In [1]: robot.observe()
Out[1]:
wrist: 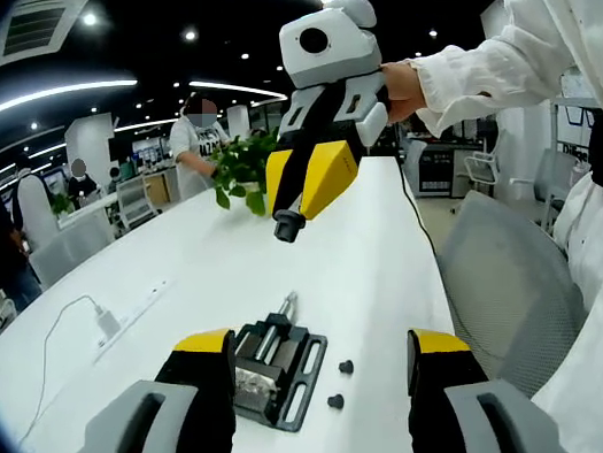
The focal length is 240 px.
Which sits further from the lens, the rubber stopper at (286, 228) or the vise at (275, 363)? vise
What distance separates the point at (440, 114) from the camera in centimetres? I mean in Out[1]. 23.0
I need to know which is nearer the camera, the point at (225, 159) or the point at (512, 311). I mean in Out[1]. point at (512, 311)
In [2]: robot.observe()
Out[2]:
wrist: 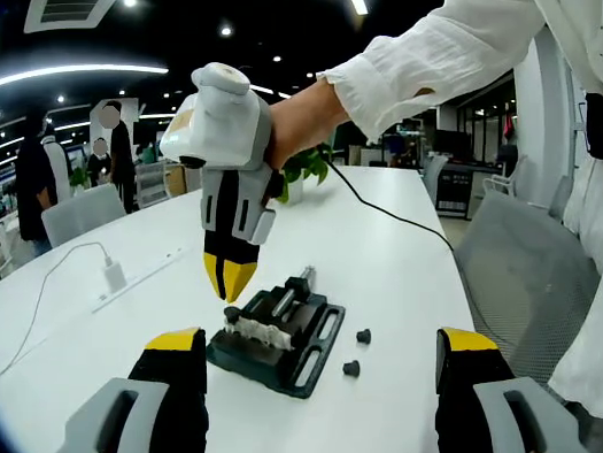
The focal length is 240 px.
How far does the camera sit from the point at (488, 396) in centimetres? 4.4
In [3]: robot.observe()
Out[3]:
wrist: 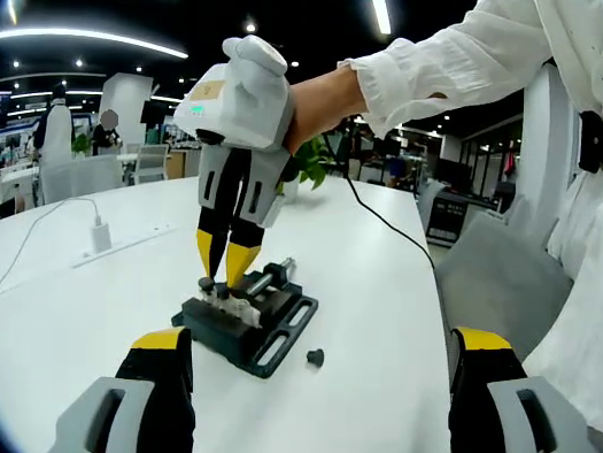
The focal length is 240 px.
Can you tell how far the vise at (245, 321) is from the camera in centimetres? 22.2
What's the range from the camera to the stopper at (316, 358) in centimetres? 22.3
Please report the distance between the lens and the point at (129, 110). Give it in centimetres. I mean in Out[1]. 430.0
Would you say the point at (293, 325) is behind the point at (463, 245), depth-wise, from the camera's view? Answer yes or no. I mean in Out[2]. no
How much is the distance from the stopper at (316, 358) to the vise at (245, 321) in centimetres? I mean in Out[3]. 8.2
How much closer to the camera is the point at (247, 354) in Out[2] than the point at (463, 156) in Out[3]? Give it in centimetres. 470.0
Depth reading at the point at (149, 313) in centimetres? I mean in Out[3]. 25.3
